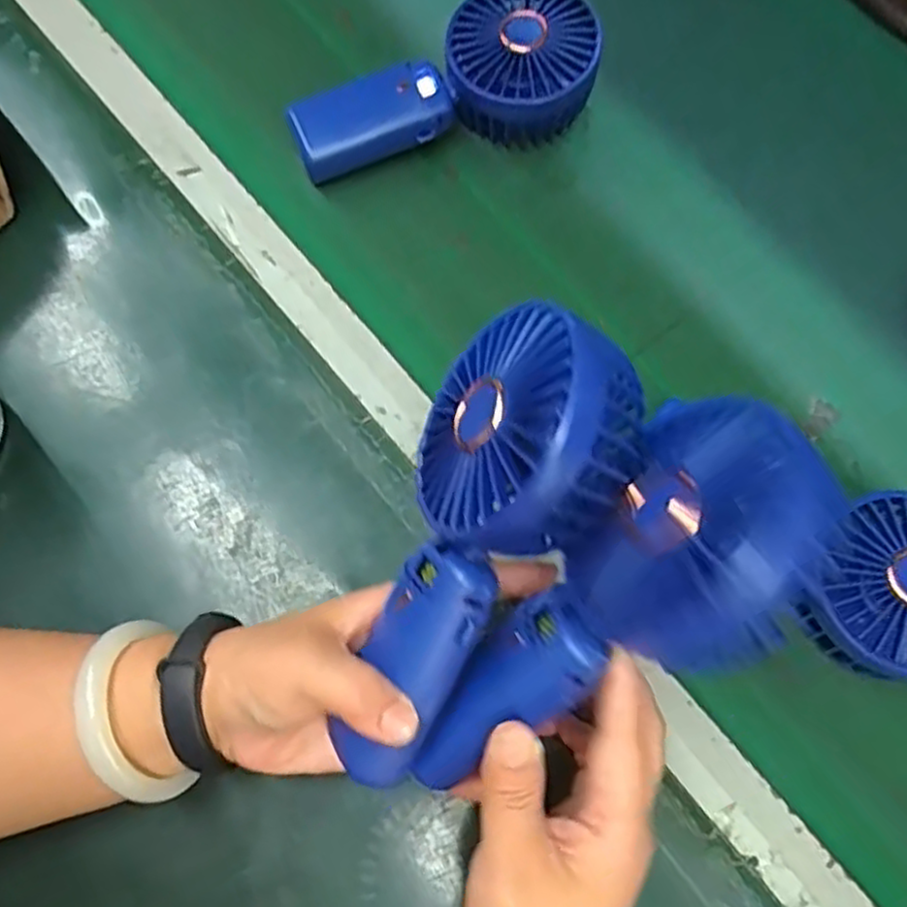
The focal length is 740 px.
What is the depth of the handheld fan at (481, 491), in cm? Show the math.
Endpoints: (623, 352), (329, 736)
True span ~ 17.1 cm
Apparent span = sqrt((623 - 329)**2 + (736 - 352)**2) = 484 px
Depth = focal length * true span / apparent span = 740 * 17.1 / 484 = 26.1 cm
